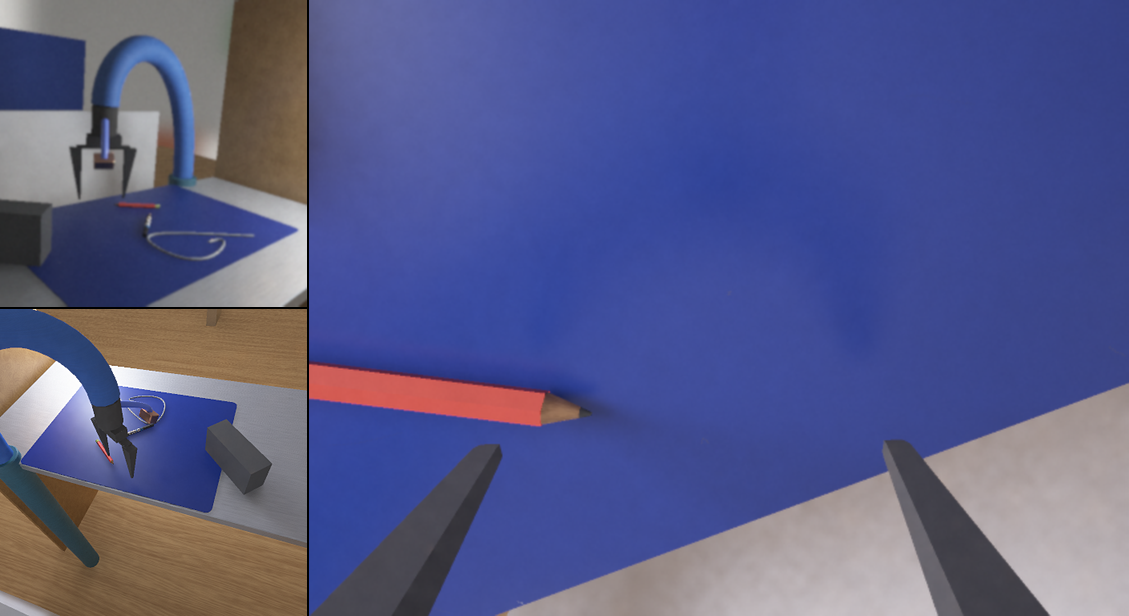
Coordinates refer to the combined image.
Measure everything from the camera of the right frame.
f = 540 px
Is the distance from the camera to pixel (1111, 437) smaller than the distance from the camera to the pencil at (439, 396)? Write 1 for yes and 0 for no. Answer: 0
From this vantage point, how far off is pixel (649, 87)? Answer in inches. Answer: 4.6
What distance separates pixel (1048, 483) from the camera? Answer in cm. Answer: 46.5
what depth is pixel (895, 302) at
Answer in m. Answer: 0.142
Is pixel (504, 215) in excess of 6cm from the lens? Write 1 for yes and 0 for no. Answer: 1
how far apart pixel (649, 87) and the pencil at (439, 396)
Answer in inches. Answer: 4.0
